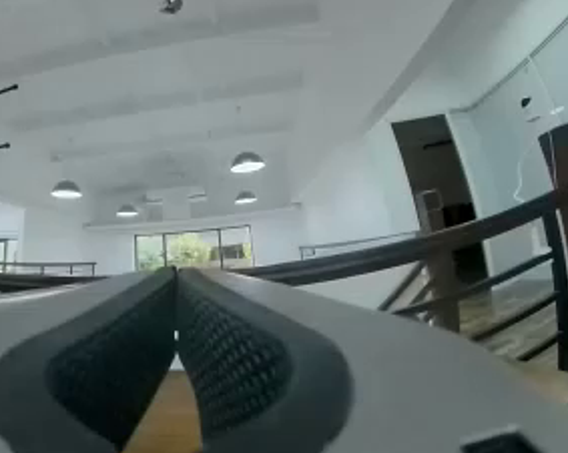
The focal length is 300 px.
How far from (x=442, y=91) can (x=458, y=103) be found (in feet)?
1.088

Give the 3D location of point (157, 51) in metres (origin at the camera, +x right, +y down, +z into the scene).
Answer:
(-1.856, -2.675, 3.848)

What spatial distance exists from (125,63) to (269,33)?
2448mm

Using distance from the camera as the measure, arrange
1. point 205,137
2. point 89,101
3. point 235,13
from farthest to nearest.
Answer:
point 205,137 → point 89,101 → point 235,13

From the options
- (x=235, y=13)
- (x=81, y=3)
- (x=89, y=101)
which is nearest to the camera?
(x=81, y=3)

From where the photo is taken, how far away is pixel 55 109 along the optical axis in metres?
4.564

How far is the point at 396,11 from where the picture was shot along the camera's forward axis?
247.7 centimetres

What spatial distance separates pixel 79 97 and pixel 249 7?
145.53 inches

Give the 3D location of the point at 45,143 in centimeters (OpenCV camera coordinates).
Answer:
(-549.7, -164.3, 543.7)

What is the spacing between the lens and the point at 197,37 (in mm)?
3727

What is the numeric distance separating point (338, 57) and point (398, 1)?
1.700 metres

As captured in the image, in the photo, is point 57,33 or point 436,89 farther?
point 436,89

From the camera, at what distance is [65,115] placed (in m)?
4.808

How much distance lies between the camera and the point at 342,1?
3.262 metres

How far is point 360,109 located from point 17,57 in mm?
5257

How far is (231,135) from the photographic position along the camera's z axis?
7098 mm

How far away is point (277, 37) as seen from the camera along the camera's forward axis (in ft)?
13.993

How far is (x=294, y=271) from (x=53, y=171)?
8.008 meters

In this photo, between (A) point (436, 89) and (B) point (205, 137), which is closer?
(A) point (436, 89)

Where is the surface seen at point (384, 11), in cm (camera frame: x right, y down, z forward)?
(116.1, -201.8, 263.2)

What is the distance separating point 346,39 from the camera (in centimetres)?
359.1

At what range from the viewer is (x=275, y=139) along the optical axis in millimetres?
7793
